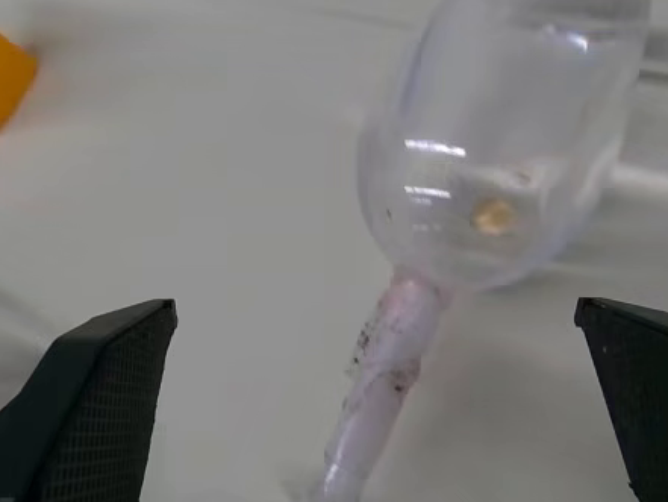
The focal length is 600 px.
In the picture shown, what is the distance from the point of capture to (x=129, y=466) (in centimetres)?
7.7

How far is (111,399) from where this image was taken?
0.072 meters

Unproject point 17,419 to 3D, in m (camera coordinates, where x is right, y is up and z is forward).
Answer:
(-0.034, -0.018, 0.062)

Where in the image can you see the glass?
(506,123)

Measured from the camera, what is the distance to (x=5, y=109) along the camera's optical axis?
338 millimetres

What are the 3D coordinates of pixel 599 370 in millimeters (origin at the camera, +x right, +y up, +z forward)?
(44, -20, 101)

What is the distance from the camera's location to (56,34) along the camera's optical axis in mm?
350

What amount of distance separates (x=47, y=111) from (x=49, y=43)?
51 mm

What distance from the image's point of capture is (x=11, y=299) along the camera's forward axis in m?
0.289

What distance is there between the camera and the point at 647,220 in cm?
19.0

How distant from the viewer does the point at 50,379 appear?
0.220ft

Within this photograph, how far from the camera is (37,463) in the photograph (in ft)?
0.184
